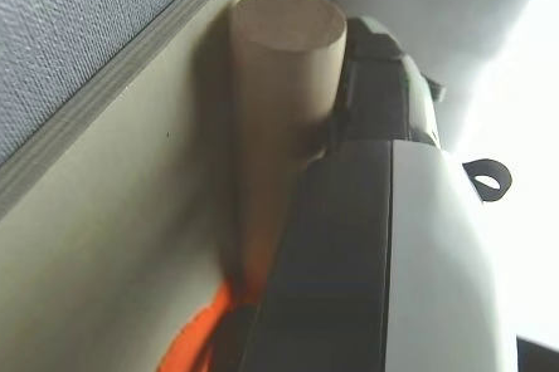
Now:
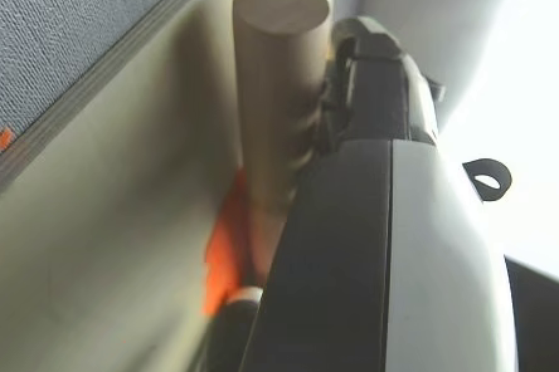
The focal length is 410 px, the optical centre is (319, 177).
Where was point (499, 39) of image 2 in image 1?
[478, 112]
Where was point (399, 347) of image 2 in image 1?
on the gripper
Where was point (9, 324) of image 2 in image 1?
out of view
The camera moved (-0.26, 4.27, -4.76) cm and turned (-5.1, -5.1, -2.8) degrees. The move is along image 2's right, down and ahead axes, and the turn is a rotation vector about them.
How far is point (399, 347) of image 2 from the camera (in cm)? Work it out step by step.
Match in image 1: it moves with the camera, so can't triangulate
Estimated depth ~ 5.4 cm
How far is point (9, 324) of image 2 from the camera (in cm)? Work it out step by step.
Match in image 1: out of view, so can't triangulate
Estimated depth ~ 8.4 cm
